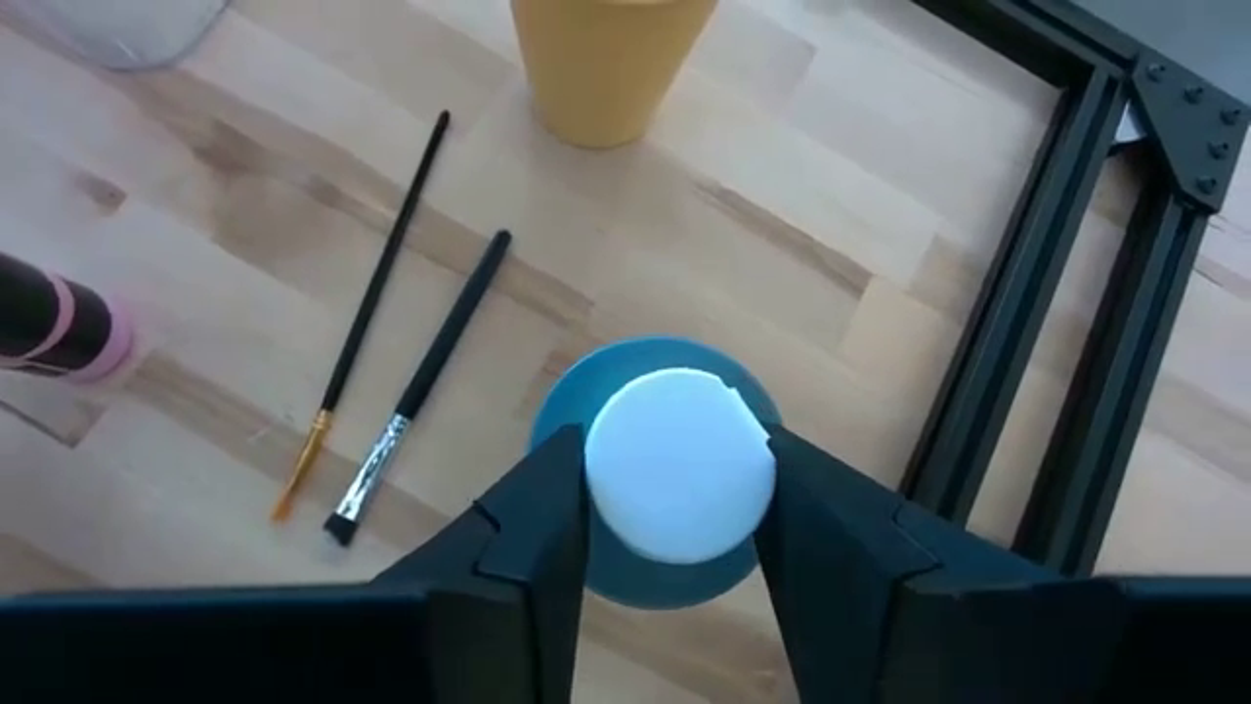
To fit around the white cap at column 679, row 458, the fingers should spread 26 mm.
Out of the white cap at column 679, row 458 and the pink bottle at column 67, row 333, the one further from the camera is the pink bottle.
The segment joining the white cap at column 679, row 458 and the pink bottle at column 67, row 333 has a length of 219 mm.
